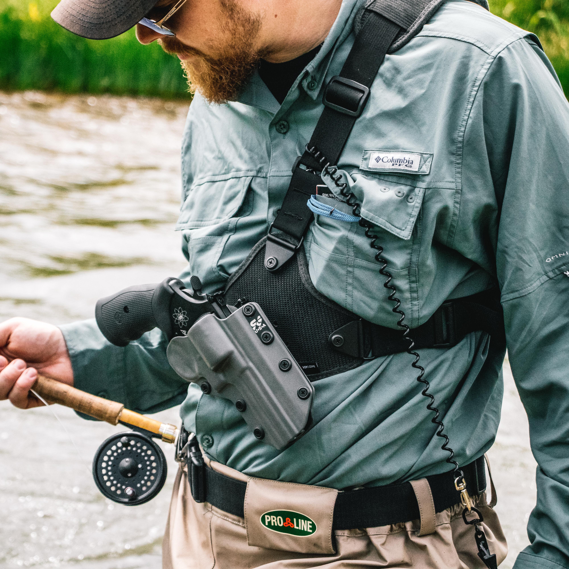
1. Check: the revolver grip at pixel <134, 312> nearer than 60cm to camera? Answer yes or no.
No.
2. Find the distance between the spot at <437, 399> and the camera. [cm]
107.7cm.
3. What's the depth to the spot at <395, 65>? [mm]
1055mm.
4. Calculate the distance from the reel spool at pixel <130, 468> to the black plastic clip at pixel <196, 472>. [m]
0.131m.
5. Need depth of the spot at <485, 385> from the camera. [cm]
112.4cm.
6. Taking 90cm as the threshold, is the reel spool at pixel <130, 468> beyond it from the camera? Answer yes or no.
Yes.
